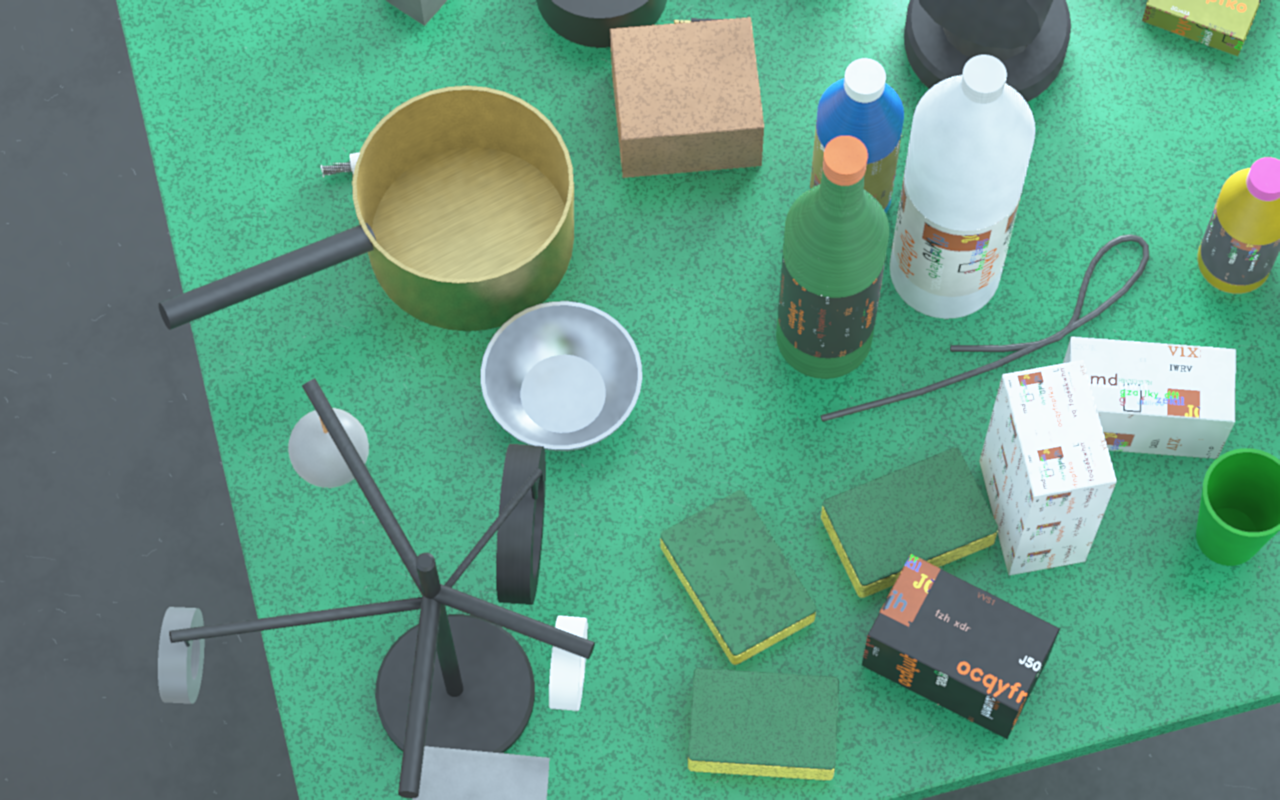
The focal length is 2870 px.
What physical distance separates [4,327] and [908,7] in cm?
123.8

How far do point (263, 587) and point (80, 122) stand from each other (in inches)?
47.27

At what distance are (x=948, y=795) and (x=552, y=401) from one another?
34.79 inches

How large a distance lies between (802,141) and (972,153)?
1.023 feet

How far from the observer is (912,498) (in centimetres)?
216.7

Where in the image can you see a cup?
(1239, 506)

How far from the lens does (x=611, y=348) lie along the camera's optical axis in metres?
2.233

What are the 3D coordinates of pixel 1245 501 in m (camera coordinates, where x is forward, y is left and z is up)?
(2.176, -0.459, -0.077)

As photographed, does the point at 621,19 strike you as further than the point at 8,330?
No

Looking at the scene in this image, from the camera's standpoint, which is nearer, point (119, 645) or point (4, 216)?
point (119, 645)

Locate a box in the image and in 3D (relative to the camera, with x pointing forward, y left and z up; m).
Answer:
(687,97), at (2.267, -0.038, 0.239)

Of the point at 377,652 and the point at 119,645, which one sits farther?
the point at 119,645

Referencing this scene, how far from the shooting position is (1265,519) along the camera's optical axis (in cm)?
216.3

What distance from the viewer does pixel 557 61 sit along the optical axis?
7.727 ft

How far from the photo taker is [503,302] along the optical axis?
2.222 metres

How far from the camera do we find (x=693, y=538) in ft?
7.091

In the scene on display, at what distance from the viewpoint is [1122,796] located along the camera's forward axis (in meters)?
2.918

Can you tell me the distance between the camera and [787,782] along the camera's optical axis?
211.5cm

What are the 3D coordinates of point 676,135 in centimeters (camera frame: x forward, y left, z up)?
(225.4, -2.9, 20.8)
